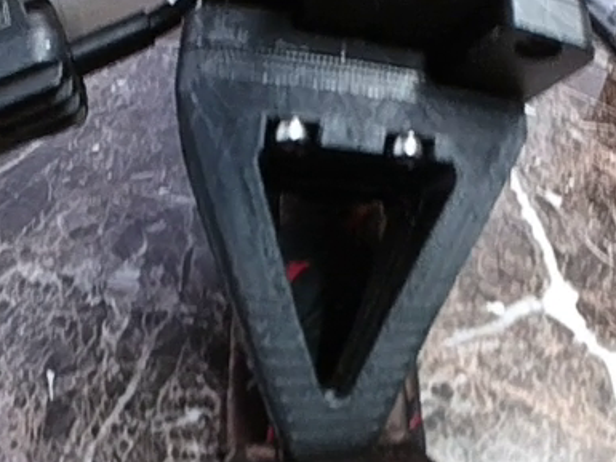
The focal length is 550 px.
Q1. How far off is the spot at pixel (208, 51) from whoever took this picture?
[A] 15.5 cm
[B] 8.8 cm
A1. B

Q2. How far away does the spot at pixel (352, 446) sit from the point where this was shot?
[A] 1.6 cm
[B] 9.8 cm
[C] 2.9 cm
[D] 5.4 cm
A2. B

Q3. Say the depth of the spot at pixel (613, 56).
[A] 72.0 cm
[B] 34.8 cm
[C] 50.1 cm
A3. B

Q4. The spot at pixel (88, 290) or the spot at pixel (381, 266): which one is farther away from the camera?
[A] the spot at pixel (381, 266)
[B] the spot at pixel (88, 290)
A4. B

